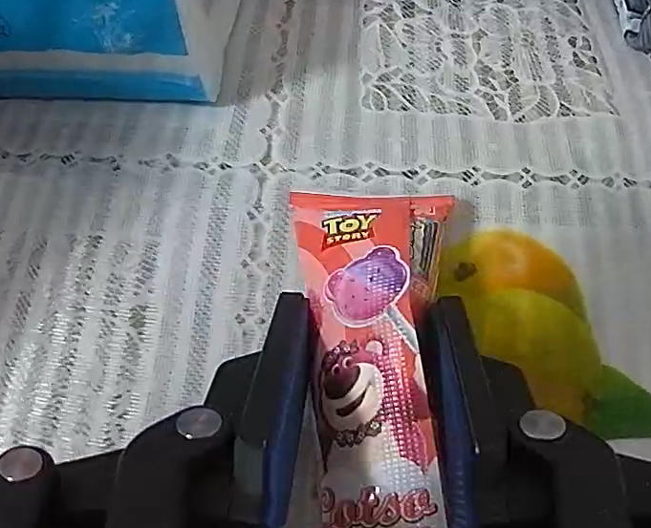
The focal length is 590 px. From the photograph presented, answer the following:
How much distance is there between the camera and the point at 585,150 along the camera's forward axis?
151mm

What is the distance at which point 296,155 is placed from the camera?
0.151 metres

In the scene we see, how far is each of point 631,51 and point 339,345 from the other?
14.3cm

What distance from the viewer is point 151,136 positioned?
154mm

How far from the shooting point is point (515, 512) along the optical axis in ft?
0.233

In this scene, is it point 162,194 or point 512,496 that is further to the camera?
point 162,194

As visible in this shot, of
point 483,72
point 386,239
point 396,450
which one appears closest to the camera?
point 396,450

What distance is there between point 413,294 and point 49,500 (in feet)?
0.242

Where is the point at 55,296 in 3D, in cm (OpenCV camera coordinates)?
(-6.7, 1.0, 13.5)

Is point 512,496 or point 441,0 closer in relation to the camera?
point 512,496

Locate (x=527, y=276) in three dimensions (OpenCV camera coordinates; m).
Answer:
(0.048, 0.004, 0.136)

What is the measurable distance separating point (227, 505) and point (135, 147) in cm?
10.8

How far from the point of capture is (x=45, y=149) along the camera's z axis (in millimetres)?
153

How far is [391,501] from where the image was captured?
0.305 ft

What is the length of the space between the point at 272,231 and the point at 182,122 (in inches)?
1.69

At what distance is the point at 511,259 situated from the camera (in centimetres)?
13.9

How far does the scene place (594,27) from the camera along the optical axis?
0.173m

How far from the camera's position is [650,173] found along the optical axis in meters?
0.148

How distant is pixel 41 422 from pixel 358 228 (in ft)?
0.280

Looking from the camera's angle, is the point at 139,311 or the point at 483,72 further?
the point at 483,72

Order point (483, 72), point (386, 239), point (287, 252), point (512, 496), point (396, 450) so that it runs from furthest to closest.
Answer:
point (483, 72)
point (287, 252)
point (386, 239)
point (396, 450)
point (512, 496)

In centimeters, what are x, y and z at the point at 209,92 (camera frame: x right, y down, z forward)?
(-3.2, -4.6, 15.2)
